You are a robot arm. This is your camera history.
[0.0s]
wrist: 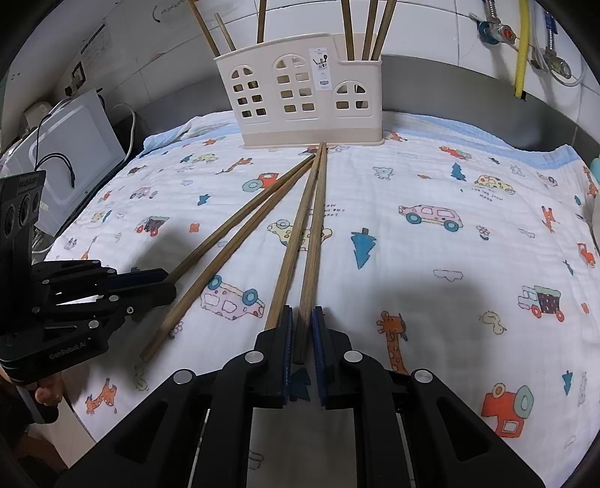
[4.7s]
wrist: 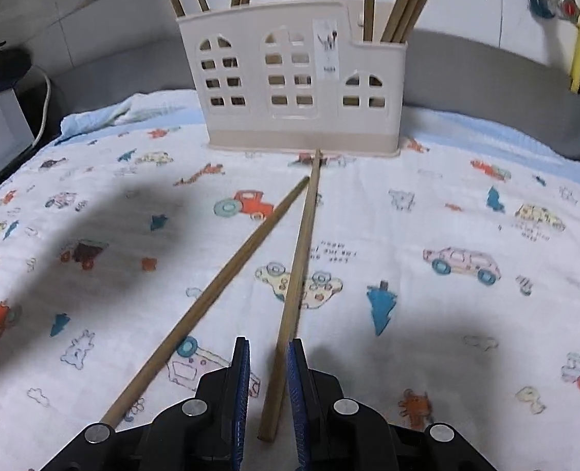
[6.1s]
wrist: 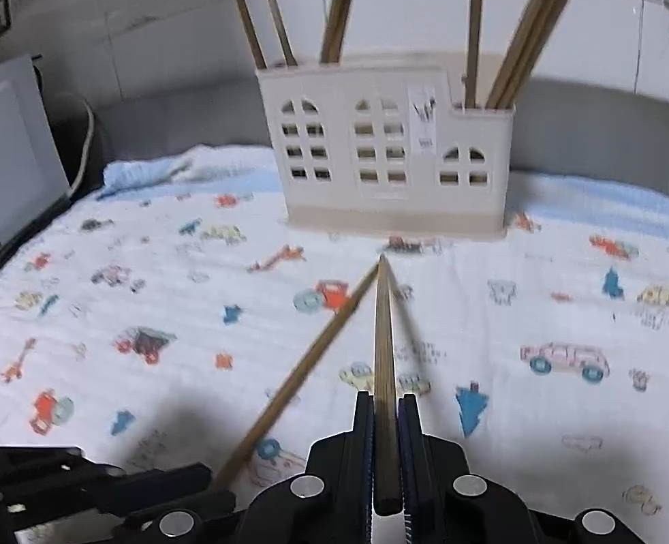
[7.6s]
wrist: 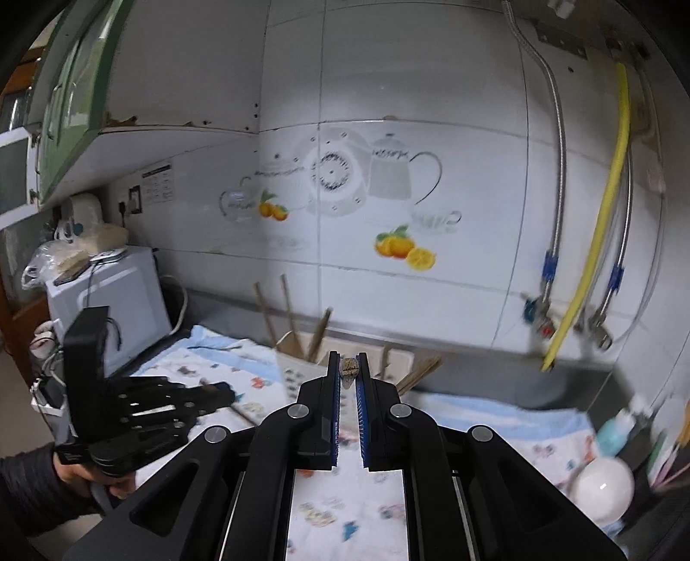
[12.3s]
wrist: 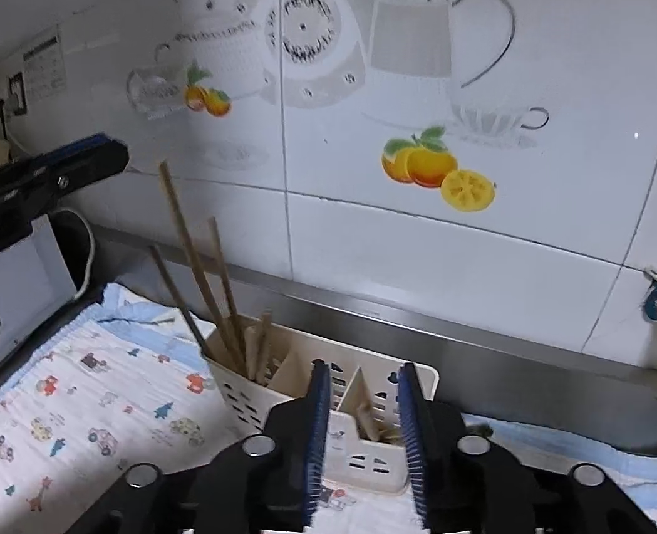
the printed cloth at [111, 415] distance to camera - 0.40 metres.
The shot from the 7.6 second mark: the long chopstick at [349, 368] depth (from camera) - 0.12 metres.
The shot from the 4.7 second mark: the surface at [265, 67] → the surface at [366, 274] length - 0.19 metres.
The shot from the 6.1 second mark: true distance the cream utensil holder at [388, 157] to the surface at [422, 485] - 0.26 metres.
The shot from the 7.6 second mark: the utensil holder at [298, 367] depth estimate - 0.36 metres.
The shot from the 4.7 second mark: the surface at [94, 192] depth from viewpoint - 0.28 metres.
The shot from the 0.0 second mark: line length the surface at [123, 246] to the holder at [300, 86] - 0.27 metres.
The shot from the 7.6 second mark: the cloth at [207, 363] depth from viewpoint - 0.53 metres.
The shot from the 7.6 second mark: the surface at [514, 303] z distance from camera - 0.38 metres.
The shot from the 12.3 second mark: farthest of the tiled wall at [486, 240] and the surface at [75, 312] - The surface at [75, 312].
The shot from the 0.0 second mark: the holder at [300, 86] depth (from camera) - 0.21 metres.
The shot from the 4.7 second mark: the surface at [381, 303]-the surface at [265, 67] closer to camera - The surface at [381, 303].
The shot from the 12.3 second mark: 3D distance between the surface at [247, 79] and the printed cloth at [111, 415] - 0.42 metres.
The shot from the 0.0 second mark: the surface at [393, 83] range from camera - 0.27 metres.
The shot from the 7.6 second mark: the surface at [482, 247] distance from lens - 0.36 metres.
